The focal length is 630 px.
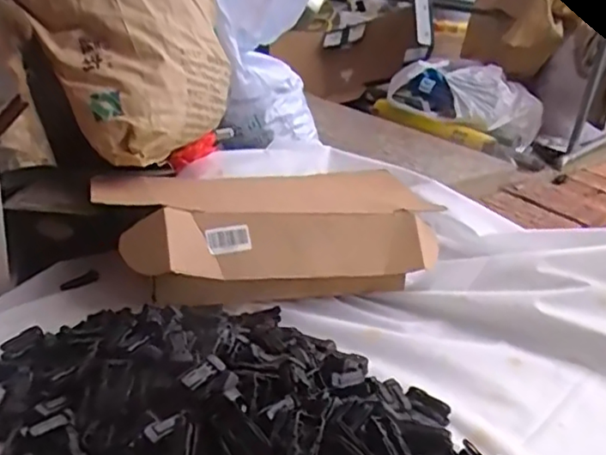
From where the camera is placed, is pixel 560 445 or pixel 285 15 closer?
pixel 560 445

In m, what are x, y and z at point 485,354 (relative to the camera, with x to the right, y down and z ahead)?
(0.197, 0.138, 0.679)

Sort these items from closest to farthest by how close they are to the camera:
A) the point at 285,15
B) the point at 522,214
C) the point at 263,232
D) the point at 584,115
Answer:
1. the point at 263,232
2. the point at 285,15
3. the point at 522,214
4. the point at 584,115

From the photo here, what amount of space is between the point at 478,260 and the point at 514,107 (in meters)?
1.026

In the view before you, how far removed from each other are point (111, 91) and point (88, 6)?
0.475 ft

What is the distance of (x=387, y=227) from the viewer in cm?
74.8

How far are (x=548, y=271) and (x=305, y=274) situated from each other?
0.290 meters

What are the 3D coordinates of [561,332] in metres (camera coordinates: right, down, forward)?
(0.288, 0.117, 0.699)

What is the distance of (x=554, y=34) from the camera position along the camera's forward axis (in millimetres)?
1745

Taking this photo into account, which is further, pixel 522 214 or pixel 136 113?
pixel 522 214

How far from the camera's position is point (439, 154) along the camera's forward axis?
5.263 feet

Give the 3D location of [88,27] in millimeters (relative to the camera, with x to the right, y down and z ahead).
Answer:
(-289, -269, 847)

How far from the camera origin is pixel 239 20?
1.101 metres

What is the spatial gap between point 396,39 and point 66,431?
1.783 meters

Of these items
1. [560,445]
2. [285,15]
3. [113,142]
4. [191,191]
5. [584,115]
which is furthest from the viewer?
[584,115]

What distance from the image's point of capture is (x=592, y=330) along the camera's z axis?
0.687 metres

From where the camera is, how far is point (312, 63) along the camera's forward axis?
2115mm

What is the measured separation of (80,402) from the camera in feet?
1.747

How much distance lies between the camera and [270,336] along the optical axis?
2.040 feet

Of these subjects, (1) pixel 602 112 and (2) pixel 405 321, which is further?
(1) pixel 602 112

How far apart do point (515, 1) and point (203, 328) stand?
5.140 feet

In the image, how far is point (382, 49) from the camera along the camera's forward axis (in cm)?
205.3

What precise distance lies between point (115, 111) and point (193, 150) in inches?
7.11
